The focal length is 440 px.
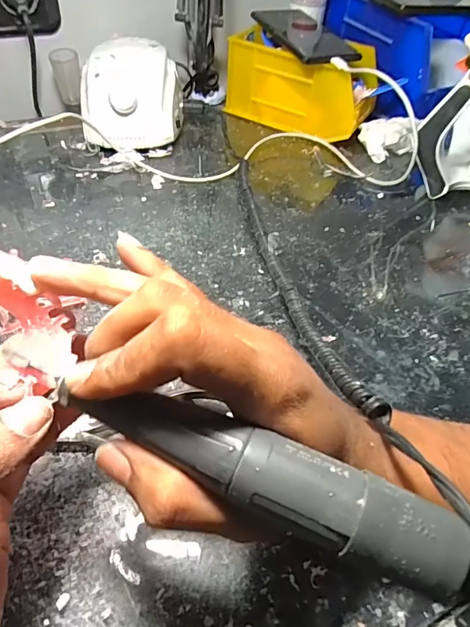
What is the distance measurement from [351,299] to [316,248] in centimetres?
6.8

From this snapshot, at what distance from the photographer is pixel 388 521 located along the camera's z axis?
0.438 feet

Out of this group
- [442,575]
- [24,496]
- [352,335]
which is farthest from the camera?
[352,335]

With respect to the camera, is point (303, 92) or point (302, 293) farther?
point (303, 92)

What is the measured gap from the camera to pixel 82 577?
218 millimetres

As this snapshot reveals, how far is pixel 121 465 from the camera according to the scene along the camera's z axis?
154mm

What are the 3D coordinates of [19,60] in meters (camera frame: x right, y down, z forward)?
(-0.253, -0.296, 0.522)

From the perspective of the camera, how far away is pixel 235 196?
0.457 meters

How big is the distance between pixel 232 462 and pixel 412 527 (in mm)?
57

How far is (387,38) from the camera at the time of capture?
0.567m

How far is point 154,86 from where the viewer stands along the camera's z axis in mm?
474

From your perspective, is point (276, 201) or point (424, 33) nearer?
point (276, 201)

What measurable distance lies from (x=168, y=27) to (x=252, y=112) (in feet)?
0.497

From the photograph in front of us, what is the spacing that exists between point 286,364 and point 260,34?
0.549m

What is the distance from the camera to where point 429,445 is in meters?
0.207

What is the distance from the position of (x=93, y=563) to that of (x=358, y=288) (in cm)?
27.6

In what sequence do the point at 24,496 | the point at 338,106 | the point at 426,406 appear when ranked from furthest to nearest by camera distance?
1. the point at 338,106
2. the point at 426,406
3. the point at 24,496

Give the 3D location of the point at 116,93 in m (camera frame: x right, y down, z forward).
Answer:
(-0.124, -0.230, 0.467)

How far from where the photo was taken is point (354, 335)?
13.47 inches

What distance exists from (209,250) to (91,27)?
34.9cm

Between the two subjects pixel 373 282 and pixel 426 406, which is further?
pixel 373 282

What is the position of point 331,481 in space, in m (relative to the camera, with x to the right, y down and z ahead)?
(0.031, 0.053, 0.140)

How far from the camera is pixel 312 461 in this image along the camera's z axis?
0.476 feet
